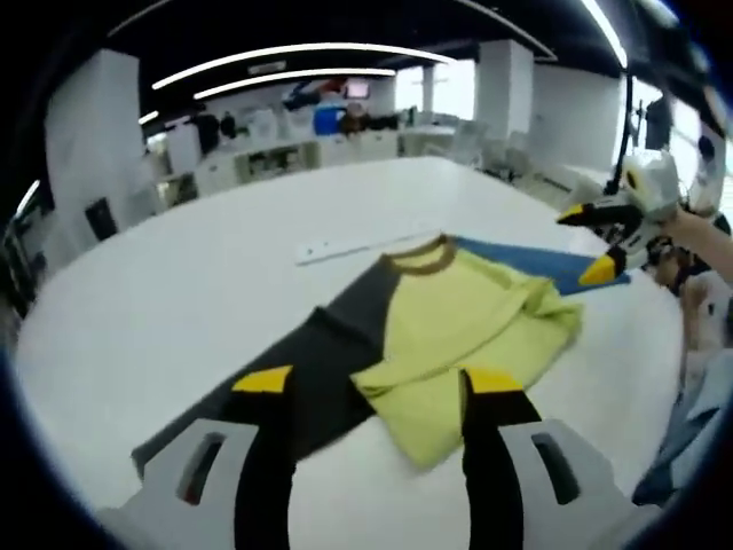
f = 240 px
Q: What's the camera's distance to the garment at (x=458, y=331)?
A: ~10.3 in
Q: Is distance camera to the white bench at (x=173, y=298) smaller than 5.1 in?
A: no
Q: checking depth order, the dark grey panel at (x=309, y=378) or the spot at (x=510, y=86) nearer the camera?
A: the dark grey panel at (x=309, y=378)
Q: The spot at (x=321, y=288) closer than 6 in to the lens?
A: no
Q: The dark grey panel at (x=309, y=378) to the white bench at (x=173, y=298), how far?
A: ~11.7 in
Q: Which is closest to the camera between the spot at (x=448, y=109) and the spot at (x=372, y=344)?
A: the spot at (x=372, y=344)
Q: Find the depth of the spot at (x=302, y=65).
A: ~157.4 in
